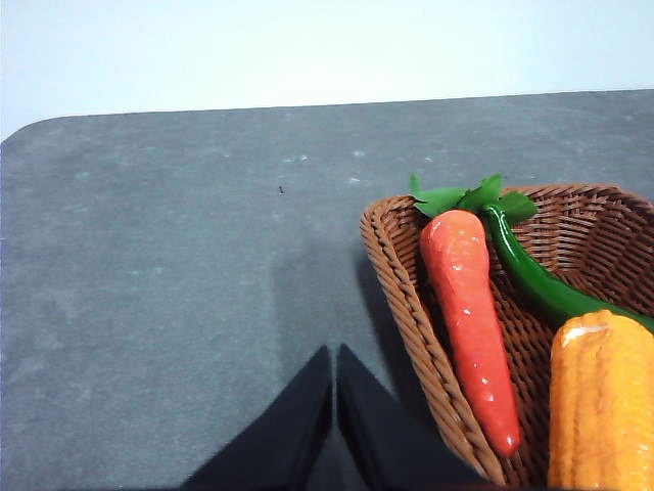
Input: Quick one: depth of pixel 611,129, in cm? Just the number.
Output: 62.1
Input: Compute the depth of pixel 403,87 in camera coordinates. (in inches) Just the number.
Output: 28.7
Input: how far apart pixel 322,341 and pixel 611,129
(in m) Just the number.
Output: 0.539
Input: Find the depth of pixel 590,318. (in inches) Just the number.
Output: 8.9
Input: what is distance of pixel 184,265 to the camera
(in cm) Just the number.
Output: 36.7
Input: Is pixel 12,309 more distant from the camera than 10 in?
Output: yes
